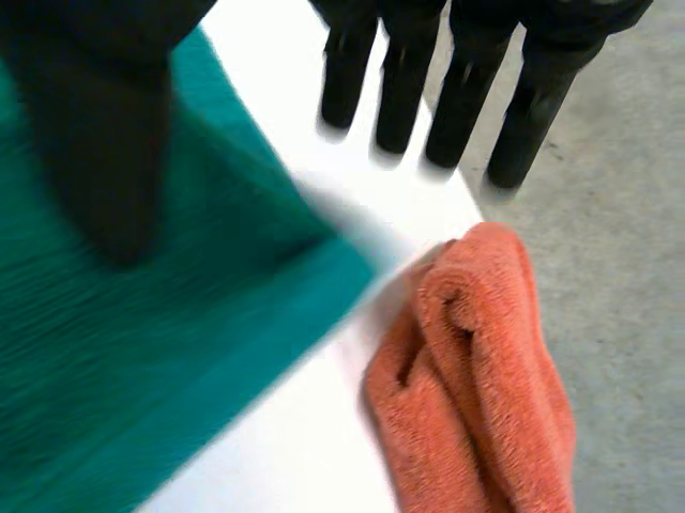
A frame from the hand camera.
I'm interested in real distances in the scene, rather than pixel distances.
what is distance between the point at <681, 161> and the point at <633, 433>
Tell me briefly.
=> Approximately 13.9in.
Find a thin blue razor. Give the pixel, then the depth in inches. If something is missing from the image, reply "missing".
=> missing
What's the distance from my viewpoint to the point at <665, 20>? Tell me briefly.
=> Depth: 15.8in.
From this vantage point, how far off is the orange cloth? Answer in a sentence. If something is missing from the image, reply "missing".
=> That's 7.0in.
